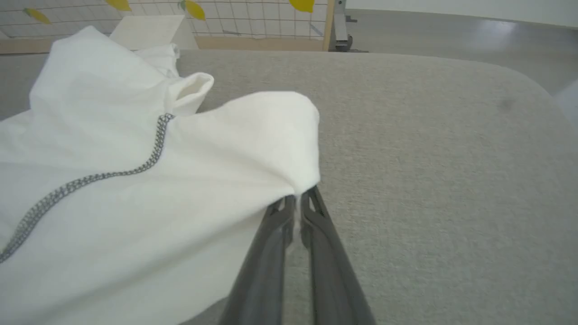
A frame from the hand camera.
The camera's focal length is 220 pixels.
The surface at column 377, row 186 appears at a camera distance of 19 cm.
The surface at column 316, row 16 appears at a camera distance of 68 cm.
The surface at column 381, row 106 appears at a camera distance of 24 cm.
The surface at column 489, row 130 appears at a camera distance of 23 cm.
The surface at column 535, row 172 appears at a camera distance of 21 cm.
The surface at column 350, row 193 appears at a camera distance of 19 cm.
